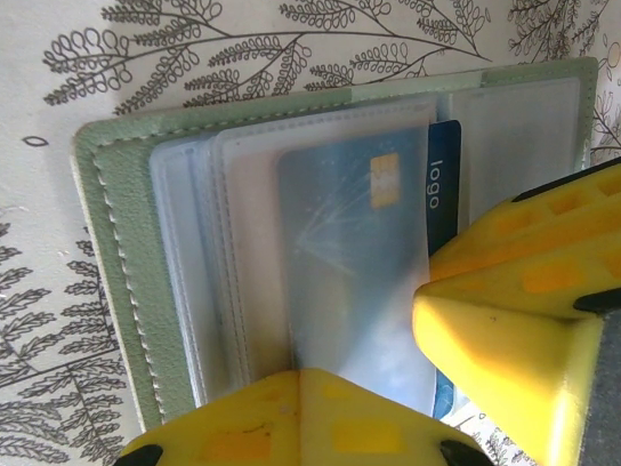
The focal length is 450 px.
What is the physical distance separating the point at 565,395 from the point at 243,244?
6.1 cm

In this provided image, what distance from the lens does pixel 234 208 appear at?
0.08m

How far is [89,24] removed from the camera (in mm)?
69

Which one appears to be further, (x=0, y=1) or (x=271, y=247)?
(x=271, y=247)

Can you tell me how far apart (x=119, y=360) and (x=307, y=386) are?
0.119ft

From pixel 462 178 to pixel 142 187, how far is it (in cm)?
8.6

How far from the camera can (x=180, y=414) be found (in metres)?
0.09

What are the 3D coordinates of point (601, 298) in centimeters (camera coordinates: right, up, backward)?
(4.6, -1.0, -7.2)

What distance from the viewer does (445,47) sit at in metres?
0.12

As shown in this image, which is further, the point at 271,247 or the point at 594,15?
the point at 594,15

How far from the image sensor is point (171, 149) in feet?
0.25

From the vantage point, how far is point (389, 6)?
10.2cm

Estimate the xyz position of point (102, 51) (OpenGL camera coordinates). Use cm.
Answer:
(-3.4, 3.0, -7.0)

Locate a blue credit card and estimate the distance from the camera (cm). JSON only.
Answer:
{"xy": [445, 184], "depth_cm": 11.8}

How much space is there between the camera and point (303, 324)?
9.8cm

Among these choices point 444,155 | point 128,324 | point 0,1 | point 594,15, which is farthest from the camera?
point 594,15

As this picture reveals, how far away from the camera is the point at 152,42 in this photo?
0.07 metres

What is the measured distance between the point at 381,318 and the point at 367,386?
0.059 feet
